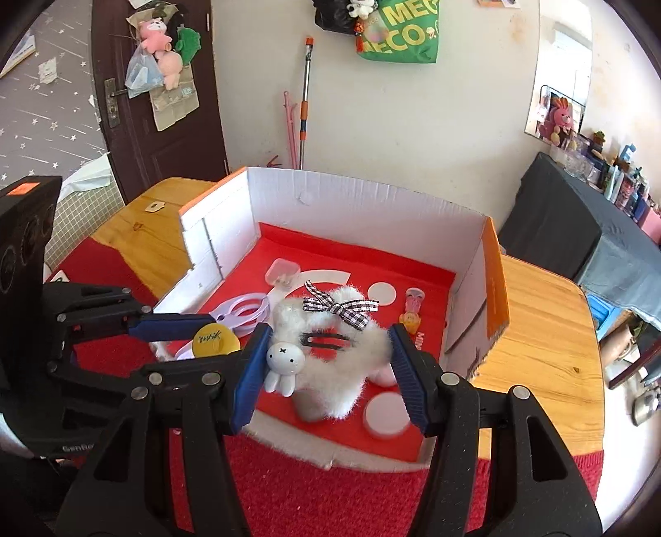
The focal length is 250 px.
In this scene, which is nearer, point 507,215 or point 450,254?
point 450,254

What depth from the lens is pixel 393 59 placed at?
29.74 inches

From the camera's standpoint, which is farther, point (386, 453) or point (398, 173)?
point (398, 173)

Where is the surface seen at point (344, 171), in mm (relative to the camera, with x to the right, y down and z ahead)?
(88, -506, 1333)

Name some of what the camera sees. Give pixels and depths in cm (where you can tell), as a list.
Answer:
- white fluffy hair clip (330, 364)
- yellow cap (215, 339): 13.0 cm
- box (372, 193): 25.2 cm

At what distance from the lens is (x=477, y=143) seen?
3.061ft

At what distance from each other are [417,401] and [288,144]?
1503 mm

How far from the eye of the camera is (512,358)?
0.217 metres

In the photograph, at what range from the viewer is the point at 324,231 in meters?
0.302

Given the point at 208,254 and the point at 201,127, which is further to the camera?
the point at 201,127

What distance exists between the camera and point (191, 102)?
111.3 cm

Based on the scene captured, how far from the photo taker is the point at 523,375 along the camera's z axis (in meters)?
0.199

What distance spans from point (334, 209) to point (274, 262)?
0.305 feet

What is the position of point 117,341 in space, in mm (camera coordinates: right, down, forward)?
(-259, 96, 221)

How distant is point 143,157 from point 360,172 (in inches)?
47.33

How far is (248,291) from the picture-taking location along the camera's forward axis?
284 mm

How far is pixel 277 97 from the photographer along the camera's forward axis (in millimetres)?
1167

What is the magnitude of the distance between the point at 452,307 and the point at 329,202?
0.594 ft
